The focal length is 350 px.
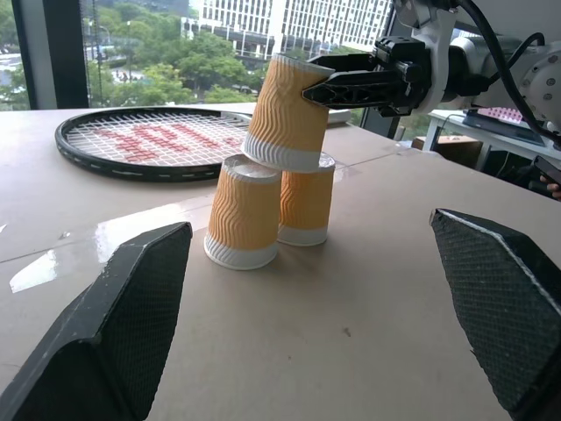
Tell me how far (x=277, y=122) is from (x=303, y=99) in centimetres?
2.7

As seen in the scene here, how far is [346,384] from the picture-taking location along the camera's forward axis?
0.710 feet

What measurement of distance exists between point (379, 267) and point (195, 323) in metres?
0.18

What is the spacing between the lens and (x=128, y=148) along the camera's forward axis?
1.530 feet

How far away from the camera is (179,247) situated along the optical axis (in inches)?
3.60

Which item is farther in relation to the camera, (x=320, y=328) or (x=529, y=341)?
(x=320, y=328)

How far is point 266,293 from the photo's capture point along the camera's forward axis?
276 millimetres

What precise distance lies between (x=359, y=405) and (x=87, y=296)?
0.635 feet

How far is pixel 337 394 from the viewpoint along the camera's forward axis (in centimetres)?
20.9

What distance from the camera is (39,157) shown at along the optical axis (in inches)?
16.34

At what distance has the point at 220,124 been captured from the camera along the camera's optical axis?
2.045ft

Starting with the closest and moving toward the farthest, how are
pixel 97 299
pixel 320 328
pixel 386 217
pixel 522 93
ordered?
1. pixel 97 299
2. pixel 320 328
3. pixel 522 93
4. pixel 386 217

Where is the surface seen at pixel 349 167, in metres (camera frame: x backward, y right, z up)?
(-0.586, 0.116, 0.072)

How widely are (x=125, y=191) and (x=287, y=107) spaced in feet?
0.70

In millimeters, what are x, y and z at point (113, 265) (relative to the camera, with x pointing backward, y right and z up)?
(-70, -34, -11)

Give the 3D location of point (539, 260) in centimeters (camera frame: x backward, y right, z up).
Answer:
(-6.7, 5.1, -1.0)

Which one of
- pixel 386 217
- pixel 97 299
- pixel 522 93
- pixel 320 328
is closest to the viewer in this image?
pixel 97 299

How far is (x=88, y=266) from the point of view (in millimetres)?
269

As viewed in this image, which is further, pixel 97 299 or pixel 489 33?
pixel 489 33

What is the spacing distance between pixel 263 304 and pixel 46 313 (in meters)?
0.15

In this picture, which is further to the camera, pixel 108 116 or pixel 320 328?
pixel 108 116

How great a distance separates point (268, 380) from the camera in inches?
8.28
